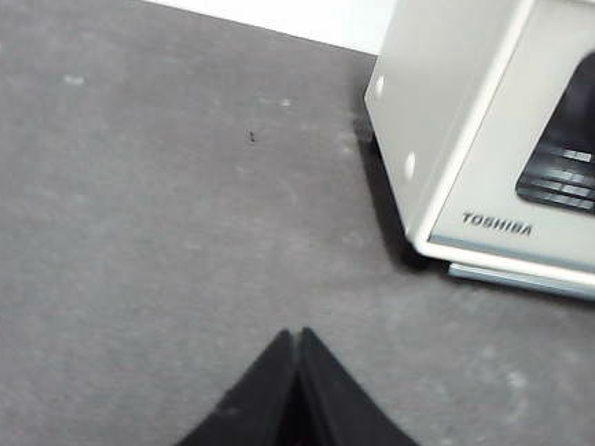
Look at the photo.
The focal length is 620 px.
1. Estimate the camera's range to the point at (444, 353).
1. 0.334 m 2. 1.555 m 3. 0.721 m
1.
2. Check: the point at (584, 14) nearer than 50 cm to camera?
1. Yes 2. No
1.
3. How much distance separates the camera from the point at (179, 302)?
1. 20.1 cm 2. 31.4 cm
2.
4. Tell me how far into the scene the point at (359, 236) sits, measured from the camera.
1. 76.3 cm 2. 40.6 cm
2.
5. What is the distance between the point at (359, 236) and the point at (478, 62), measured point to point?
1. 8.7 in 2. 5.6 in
2.
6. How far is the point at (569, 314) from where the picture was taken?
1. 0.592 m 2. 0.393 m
2.
